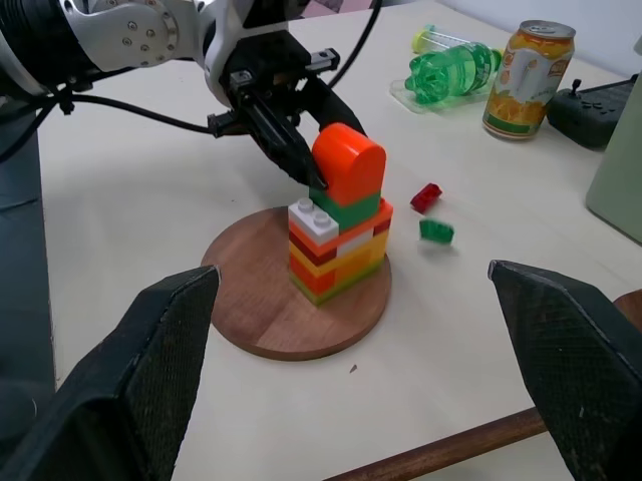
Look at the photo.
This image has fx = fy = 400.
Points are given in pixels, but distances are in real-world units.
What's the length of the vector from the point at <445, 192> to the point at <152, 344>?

361 millimeters

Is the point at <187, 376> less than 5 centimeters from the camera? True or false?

false

